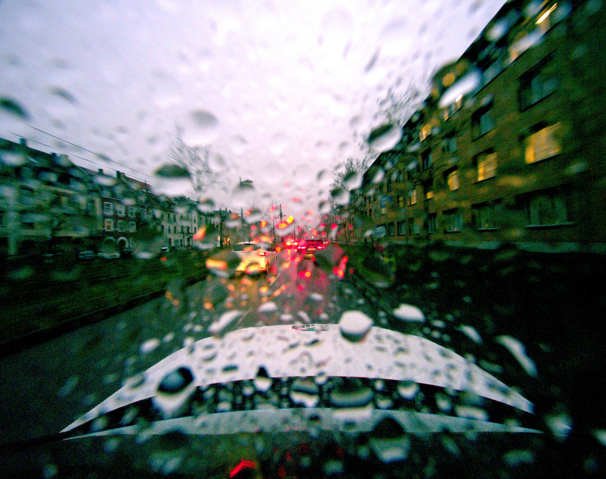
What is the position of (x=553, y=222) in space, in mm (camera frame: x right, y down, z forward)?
(13205, -858, 12185)

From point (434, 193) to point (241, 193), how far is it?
18889mm

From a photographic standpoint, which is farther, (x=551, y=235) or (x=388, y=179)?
(x=551, y=235)

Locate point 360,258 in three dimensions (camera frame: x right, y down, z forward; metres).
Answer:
(3.38, 1.30, 14.48)

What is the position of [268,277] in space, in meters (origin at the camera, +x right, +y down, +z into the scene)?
(-1.58, 1.55, 9.18)

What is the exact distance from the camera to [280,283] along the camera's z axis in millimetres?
8099

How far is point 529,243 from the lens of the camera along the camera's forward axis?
12968mm

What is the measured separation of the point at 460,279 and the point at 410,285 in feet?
5.38

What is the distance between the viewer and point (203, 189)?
12.5m

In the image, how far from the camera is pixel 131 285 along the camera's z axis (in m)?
7.45

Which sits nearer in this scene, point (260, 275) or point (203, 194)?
point (260, 275)

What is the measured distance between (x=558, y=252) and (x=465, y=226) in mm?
6928

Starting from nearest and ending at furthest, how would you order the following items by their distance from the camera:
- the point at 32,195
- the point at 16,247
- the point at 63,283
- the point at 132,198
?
the point at 63,283, the point at 16,247, the point at 32,195, the point at 132,198

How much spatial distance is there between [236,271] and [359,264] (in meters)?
6.37

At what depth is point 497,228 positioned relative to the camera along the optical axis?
15505mm

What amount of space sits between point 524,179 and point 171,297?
1834 centimetres

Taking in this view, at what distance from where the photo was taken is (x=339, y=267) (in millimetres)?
12799

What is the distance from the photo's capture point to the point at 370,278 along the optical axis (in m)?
7.67

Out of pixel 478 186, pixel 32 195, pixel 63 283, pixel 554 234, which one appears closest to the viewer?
pixel 63 283

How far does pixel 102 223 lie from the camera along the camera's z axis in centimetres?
4121

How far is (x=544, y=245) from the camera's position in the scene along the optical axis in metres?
12.1

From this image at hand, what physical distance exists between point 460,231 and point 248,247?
1824cm

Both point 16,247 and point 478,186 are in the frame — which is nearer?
point 478,186
